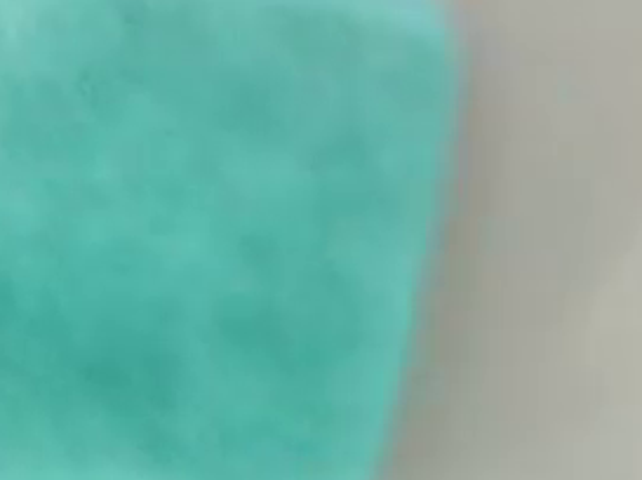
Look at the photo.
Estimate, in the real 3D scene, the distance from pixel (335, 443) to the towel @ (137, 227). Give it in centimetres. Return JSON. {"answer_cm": 9.2}
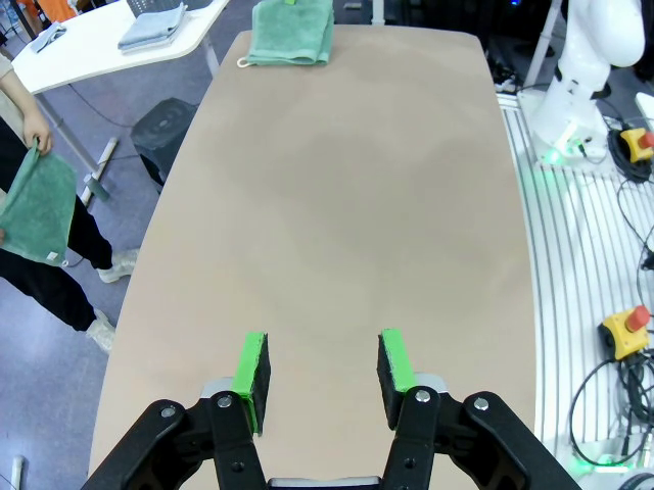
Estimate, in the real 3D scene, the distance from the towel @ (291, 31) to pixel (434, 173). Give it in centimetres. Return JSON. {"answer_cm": 45.7}
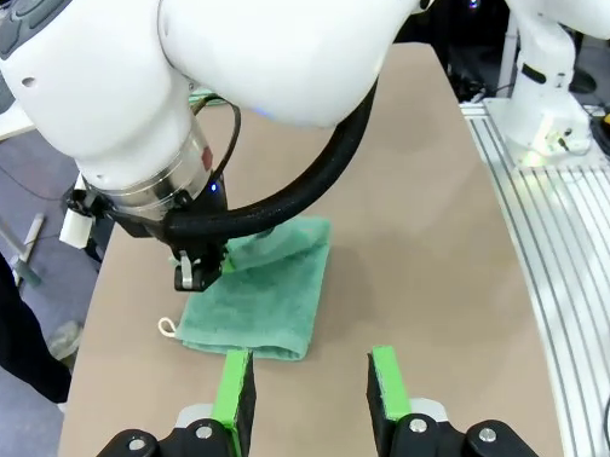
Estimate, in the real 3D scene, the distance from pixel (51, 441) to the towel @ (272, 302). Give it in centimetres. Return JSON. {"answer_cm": 131.5}
